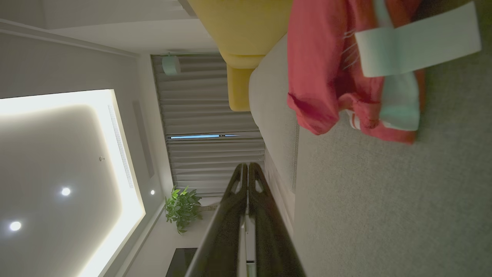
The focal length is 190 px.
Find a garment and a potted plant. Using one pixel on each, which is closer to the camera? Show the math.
Garment: at (330, 87), depth ≈ 14.0 cm
Potted plant: at (182, 204), depth ≈ 335.8 cm
Depths: 14.0 < 335.8
Closer to the camera: garment
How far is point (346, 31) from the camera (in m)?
0.114
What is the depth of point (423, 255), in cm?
12.0
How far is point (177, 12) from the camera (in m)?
1.490
